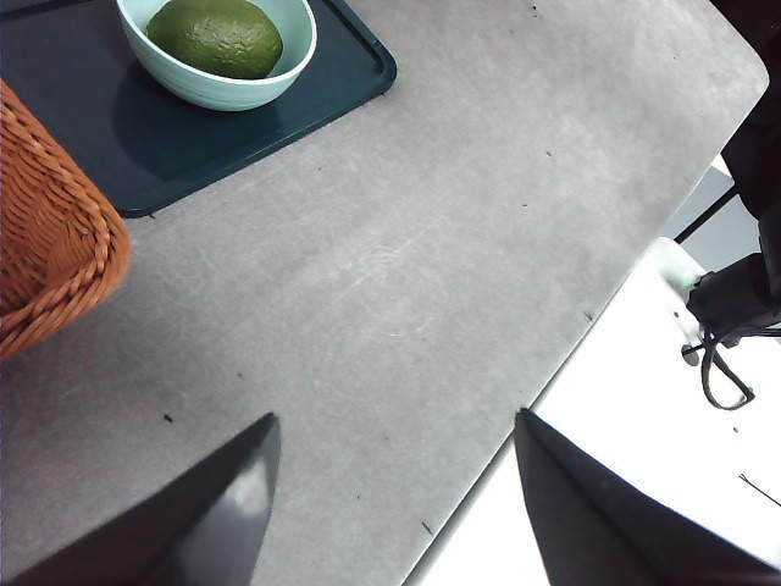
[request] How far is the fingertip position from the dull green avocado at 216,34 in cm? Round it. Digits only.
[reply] 31
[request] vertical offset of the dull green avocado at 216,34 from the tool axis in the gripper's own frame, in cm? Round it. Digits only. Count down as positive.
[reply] -10
